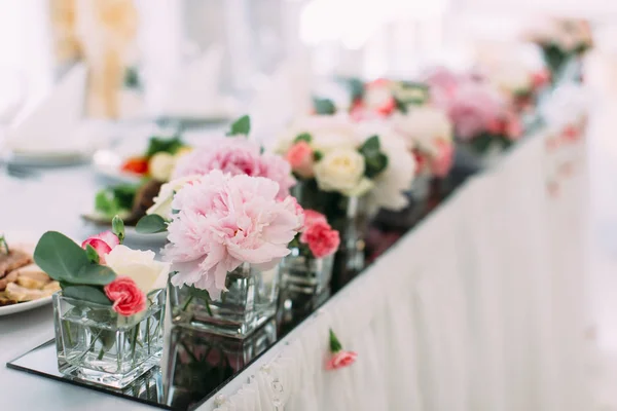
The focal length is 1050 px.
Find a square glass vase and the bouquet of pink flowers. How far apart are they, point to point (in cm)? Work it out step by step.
Square glass vase: at (107, 340), depth ~ 93.4 cm
Bouquet of pink flowers: at (228, 228), depth ~ 96.6 cm
Gap in the image plane ~ 14.5 cm
Depth gap = 96.6 - 93.4 = 3.2 cm
Straight-line distance = sqrt(gap in the image plane**2 + depth gap**2) = sqrt(14.5**2 + 3.2**2) = 14.8 cm
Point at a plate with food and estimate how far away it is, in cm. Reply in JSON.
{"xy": [141, 160], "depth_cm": 155.2}
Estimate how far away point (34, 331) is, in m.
1.026
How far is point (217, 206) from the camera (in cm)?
97.0
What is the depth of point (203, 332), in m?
1.065
